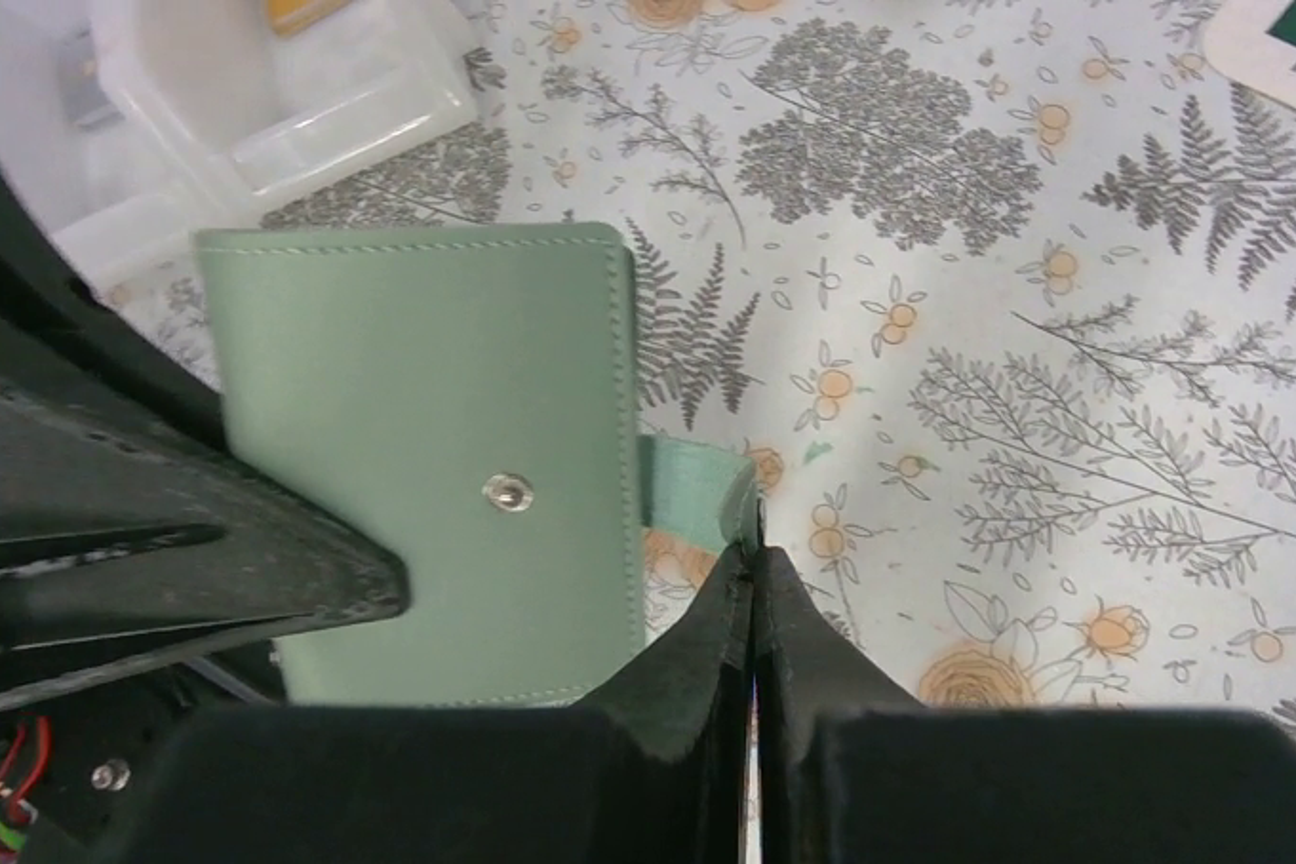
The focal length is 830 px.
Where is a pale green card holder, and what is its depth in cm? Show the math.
Location: (423, 347)
Edges: (262, 470), (742, 459)
Span in the image = √((742 - 262)² + (470 - 459)²) = 480 px
Real span ≈ 9.2 cm
Depth = focal length · real span / span in the image = 830 · 9.2 / 480 = 15.9 cm
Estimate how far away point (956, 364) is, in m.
0.307
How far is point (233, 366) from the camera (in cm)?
14.7
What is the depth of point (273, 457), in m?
0.155
